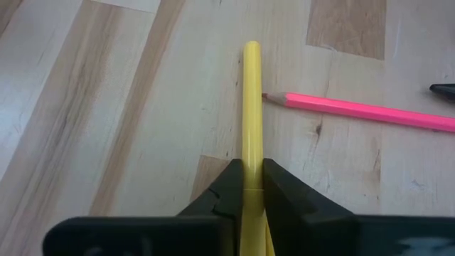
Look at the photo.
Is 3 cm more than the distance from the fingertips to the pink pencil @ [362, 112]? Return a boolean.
false
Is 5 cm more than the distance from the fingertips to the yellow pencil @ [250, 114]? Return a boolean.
true
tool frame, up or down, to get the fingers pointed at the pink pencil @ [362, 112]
up
